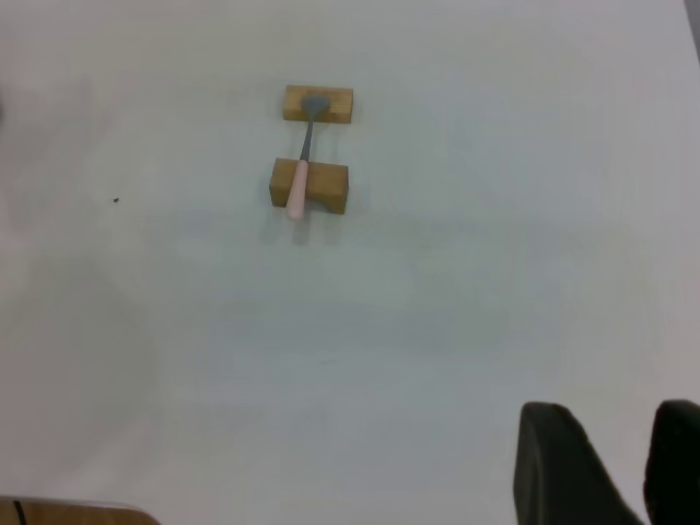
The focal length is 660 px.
**distance camera point (652,172)
Round it.**
23 inches.

**Point (538,135) is how far from point (465,406)? Round it.**
10 inches.

**If you stretched a string from point (652,172) straight to point (90,218), how long would it be? Round it.**
19 inches.

**From where the camera stands, is point (465,406) or point (255,170) closer?**
Point (465,406).

**Find the depth of point (538,135). Round it.**
23 inches.

**What's the distance to point (58,423) from the camera position? Round it.**
18 inches.

**Give an estimate of the distance between point (255,170) and point (58,423). Round it.**
10 inches.

